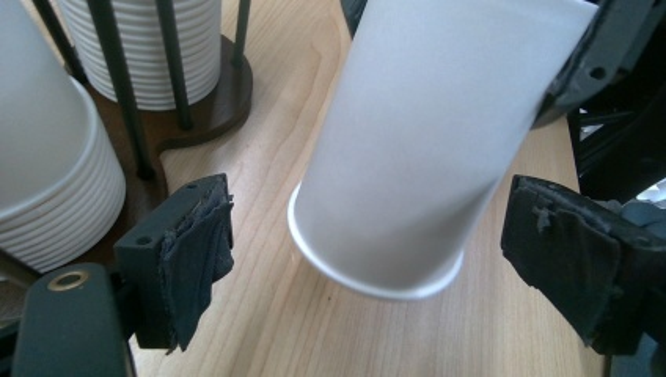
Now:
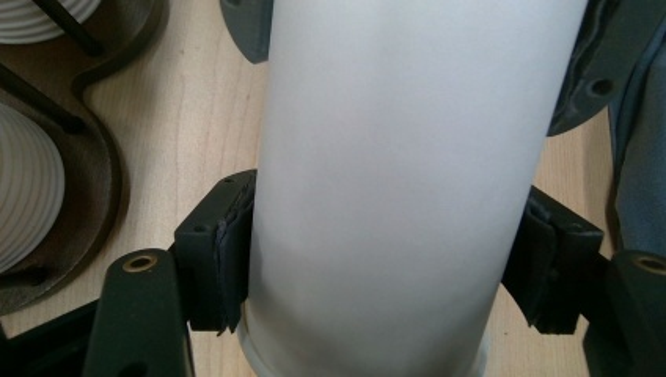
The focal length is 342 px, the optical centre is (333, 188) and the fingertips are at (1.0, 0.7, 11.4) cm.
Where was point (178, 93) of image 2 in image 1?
[234, 174]
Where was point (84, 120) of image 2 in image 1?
[155, 171]
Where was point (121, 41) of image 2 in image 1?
[208, 126]
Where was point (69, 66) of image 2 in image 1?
[162, 132]
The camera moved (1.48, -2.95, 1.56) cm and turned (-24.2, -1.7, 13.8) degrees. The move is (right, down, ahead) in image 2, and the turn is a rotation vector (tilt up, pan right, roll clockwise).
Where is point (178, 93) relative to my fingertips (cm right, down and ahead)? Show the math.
Match in image 1: (234, 174)
Lens distortion: small
Without the rotation = (234, 174) rotated by (24.2, 1.7, -13.8) degrees = (217, 46)
Parallax in y = 46 − 93 = -47 px
Pixels from centre = 46 − 188 = -142 px
Depth = (focal length × move down − pixels from centre × move ahead) ÷ parallax = (342 × (-2.95) − (-142) × 1.56) ÷ (-47) = (-1008.9 − (-221.52)) ÷ (-47) = -787.38 ÷ (-47) = 16.8 cm
Right of the camera = (x − centre x) × depth ÷ focal length = (178 − 333) × 16.8 ÷ 342 = -7.6 cm
Down from the camera = (y − centre y) × depth ÷ focal length = (93 − 188) × 16.8 ÷ 342 = -4.7 cm
From the fingertips = (right, down, depth) − fingertips = (-7.6, -4.7, 16.8) − (1.0, 0.7, 11.4) = (-8.6, -5.4, 5.4) cm
Is that point where the fingertips would close? no
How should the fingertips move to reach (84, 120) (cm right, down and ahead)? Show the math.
Match in image 1: (155, 171)
Lens distortion: small
Without the rotation = (155, 171) rotated by (24.2, 1.7, -13.8) degrees = (136, 65)
Parallax in y = 65 − 120 = -55 px
Pixels from centre = 65 − 188 = -123 px
Depth = (focal length × move down − pixels from centre × move ahead) ÷ parallax = (342 × (-2.95) − (-123) × 1.56) ÷ (-55) = (-1008.9 − (-191.88)) ÷ (-55) = -817.02 ÷ (-55) = 14.9 cm
Right of the camera ≈ -11.0 cm
Down from the camera ≈ -3.0 cm
From the fingertips = (right, down, depth) − fingertips = (-11.0, -3.0, 14.9) − (1.0, 0.7, 11.4) = (-12.0, -3.7, 3.5) cm
Is that point where the fingertips would close? no
